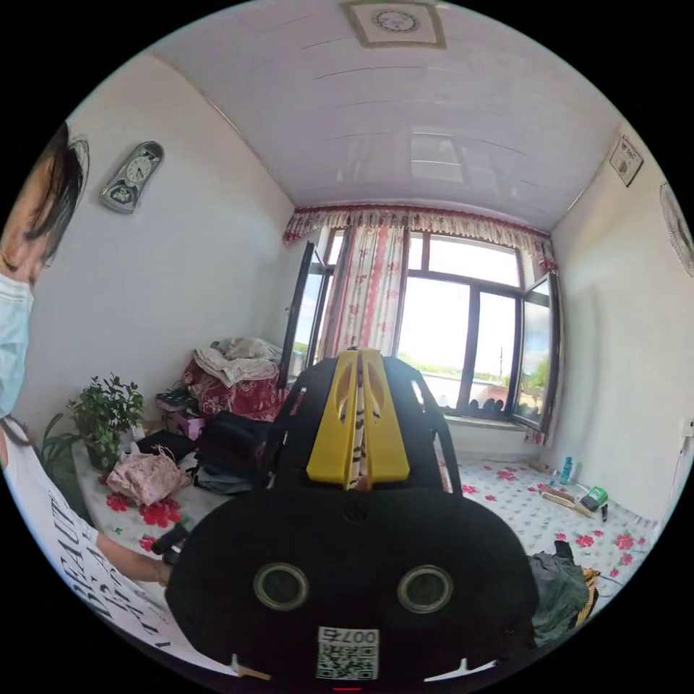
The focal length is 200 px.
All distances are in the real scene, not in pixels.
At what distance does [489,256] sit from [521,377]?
172.2 cm

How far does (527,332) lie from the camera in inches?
82.54

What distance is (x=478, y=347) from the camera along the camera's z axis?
2.36 m

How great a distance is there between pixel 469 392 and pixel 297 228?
3.45 metres

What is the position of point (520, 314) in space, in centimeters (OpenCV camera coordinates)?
(238.2, -51.4, 215.2)

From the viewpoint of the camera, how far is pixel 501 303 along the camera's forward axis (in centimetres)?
226.8

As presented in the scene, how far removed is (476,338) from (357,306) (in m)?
1.63

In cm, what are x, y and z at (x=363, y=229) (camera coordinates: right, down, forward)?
(26.2, -176.2, 261.6)

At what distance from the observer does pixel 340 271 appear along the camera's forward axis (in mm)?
2715

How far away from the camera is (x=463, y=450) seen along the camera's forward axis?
209.5 centimetres

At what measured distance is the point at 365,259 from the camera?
102.90 inches

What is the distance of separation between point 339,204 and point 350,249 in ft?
2.72

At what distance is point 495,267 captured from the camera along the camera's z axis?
89.06 inches

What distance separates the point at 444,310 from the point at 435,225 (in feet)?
3.84

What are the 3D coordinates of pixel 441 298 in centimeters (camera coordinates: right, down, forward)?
(127.6, -71.4, 249.7)

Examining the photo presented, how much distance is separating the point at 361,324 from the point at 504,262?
2.29 meters

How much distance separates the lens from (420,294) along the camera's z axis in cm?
257.1

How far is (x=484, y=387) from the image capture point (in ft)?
7.65
